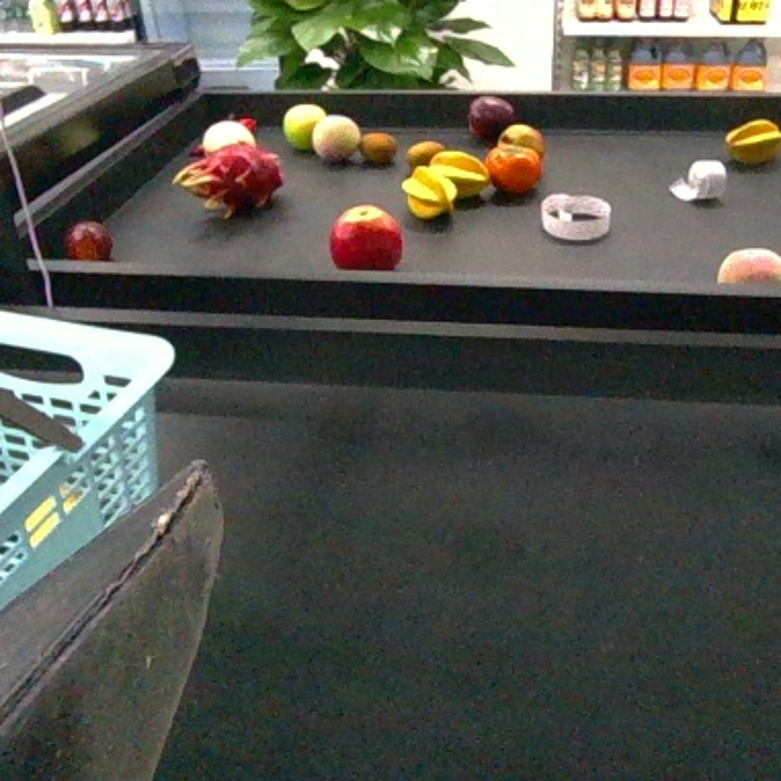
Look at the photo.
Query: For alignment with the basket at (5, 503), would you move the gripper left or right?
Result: Hmm, left.
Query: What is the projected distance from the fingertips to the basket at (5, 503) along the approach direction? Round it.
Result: 25 cm along the approach axis.
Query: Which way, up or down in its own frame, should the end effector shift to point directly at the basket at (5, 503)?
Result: It's down in the gripper's frame.
